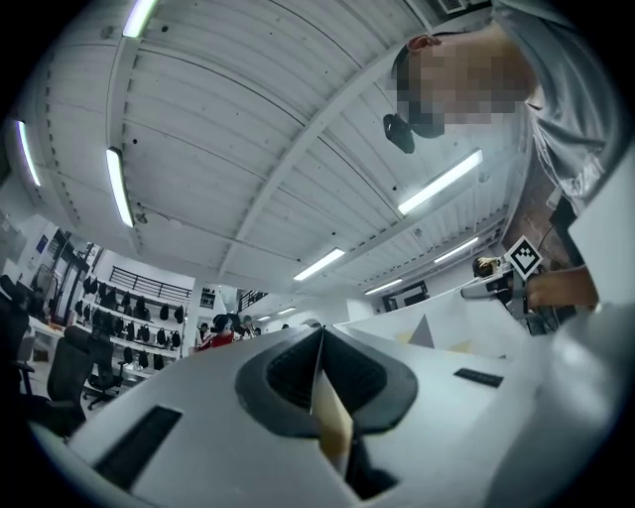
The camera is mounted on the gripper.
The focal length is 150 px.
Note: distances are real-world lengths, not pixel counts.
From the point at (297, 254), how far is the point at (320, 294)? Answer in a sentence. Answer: The distance is about 235 cm.
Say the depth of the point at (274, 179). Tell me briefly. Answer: Maybe 138 cm.
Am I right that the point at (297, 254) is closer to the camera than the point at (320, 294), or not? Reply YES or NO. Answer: YES
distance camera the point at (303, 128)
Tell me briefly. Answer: Depth: 115 cm.
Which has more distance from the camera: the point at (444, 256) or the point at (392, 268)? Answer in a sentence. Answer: I'd go with the point at (392, 268).
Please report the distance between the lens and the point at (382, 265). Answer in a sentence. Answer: The camera is 394 cm from the point at (382, 265).
